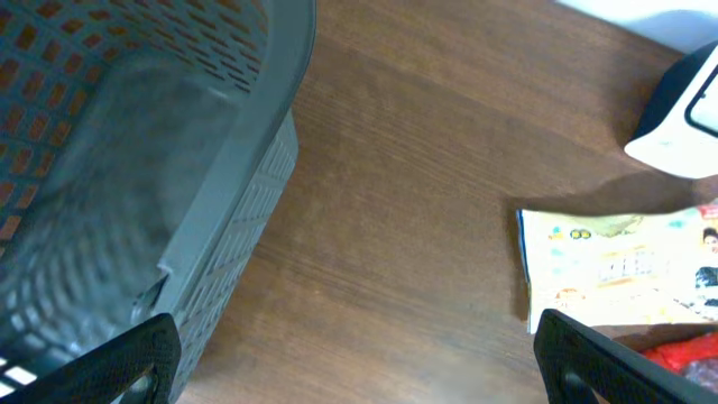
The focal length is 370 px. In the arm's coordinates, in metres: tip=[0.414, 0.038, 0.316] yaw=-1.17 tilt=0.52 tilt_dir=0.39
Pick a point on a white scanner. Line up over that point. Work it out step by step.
White scanner: pixel (684, 124)
Spot straight below the gripper: (358, 250)
Gap right in the picture ≈ 0.324 m
Gap up in the picture ≈ 0.131 m
Picture right, in the arm's axes = (cos(yaw), sin(yaw)) = (cos(-1.17), sin(-1.17)) = (0.390, -0.921)
Picture up, in the arm's axes = (-sin(yaw), cos(yaw)) = (0.921, 0.390)
Move = gap right × picture right + gap up × picture up = 0.324 × (0.390, -0.921) + 0.131 × (0.921, 0.390) = (0.247, -0.247) m
Goal = tip + move = (0.414, 0.038) + (0.247, -0.247) = (0.661, -0.209) m
Length of the move = √(0.247² + (-0.247)²) = 0.349 m
Lined up before the move (within 0.02 m)? 0.349 ≥ 0.02, so no
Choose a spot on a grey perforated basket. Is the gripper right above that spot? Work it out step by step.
Grey perforated basket: pixel (112, 168)
Spot straight below the gripper: (358, 250)
Gap right in the picture ≈ -0.272 m
Gap up in the picture ≈ 0.089 m
Picture right, in the arm's axes = (cos(yaw), sin(yaw)) = (cos(-1.17), sin(-1.17)) = (0.390, -0.921)
Picture up, in the arm's axes = (-sin(yaw), cos(yaw)) = (0.921, 0.390)
Move = gap right × picture right + gap up × picture up = -0.272 × (0.390, -0.921) + 0.089 × (0.921, 0.390) = (-0.024, 0.285) m
Goal = tip + move = (0.414, 0.038) + (-0.024, 0.285) = (0.390, 0.323) m
Length of the move = √((-0.024)² + 0.285²) = 0.286 m
Lined up (within 0.02 m)? 0.286 ≥ 0.02, so no
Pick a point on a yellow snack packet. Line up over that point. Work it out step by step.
Yellow snack packet: pixel (617, 269)
Spot straight below the gripper: (358, 250)
Gap right in the picture ≈ 0.276 m
Gap up in the picture ≈ -0.017 m
Picture right, in the arm's axes = (cos(yaw), sin(yaw)) = (cos(-1.17), sin(-1.17)) = (0.390, -0.921)
Picture up, in the arm's axes = (-sin(yaw), cos(yaw)) = (0.921, 0.390)
Move = gap right × picture right + gap up × picture up = 0.276 × (0.390, -0.921) + (-0.017) × (0.921, 0.390) = (0.092, -0.261) m
Goal = tip + move = (0.414, 0.038) + (0.092, -0.261) = (0.506, -0.223) m
Length of the move = √(0.092² + (-0.261)²) = 0.277 m
Lined up before the move (within 0.02 m)? 0.277 ≥ 0.02, so no
